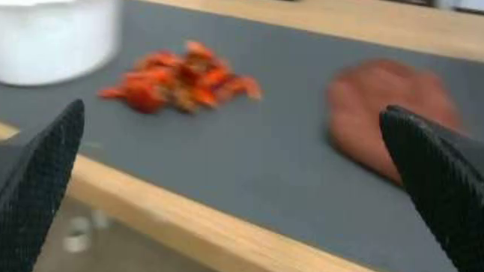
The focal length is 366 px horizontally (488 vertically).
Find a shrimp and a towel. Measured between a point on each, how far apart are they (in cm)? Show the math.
Shrimp: at (181, 81), depth ≈ 44.0 cm
Towel: at (365, 102), depth ≈ 42.7 cm
Gap in the image plane ≈ 21.9 cm
Depth gap = 44.0 - 42.7 = 1.3 cm
Straight-line distance = √(gap in the image plane² + depth gap²) = √(21.9² + 1.3²) = 21.9 cm
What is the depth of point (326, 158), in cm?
36.6
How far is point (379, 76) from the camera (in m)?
0.442
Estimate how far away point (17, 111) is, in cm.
43.1
